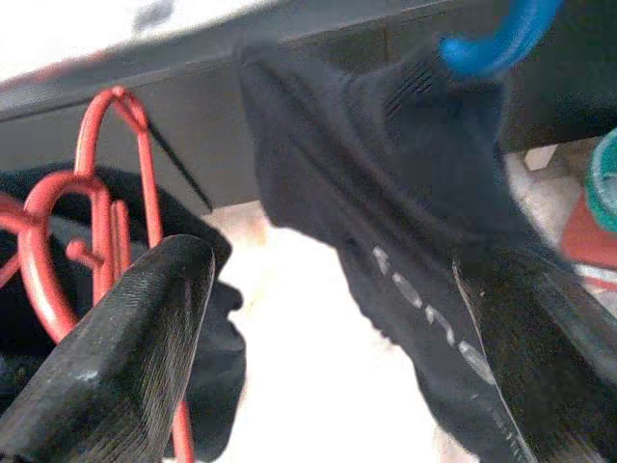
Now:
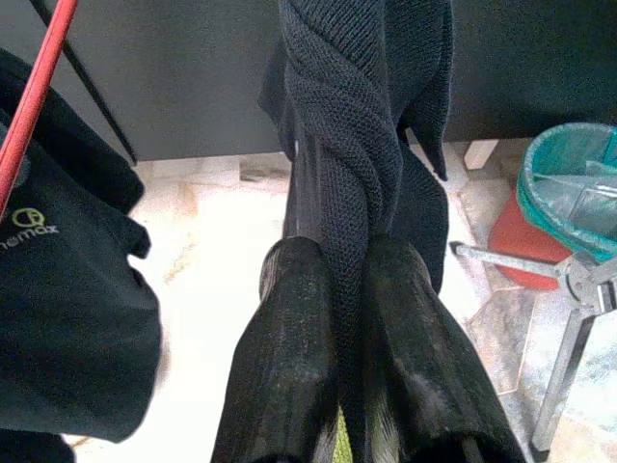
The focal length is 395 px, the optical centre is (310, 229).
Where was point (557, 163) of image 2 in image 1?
out of view
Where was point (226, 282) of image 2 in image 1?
[301, 308]
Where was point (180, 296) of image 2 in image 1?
[262, 325]
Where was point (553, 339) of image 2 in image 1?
out of view
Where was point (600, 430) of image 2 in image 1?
out of view
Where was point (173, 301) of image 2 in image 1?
[255, 330]
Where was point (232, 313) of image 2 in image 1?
[311, 337]
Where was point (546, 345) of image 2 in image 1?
out of view
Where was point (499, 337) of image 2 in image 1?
hidden
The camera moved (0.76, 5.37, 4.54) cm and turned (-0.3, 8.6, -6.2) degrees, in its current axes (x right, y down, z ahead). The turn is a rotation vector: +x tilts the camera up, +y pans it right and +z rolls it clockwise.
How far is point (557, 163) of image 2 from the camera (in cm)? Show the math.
Same point in image 1: out of view, so can't triangulate
Depth ≈ 76.8 cm
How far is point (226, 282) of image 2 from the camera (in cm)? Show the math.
Same point in image 1: (301, 308)
Lens distortion: small
Without the rotation = (301, 308) rotated by (0.3, -8.6, 6.2) degrees = (233, 302)
Disparity in y = 302 - 282 = 20 px
Pixels from centre = 302 - 229 = 73 px
Depth = (focal length * move down - pixels from centre * move ahead) / disparity = (395 * 5.37 - 73 * 4.54) / 20 = (2121.15 - 331.42) / 20 = 1789.73 / 20 = 89.5 cm
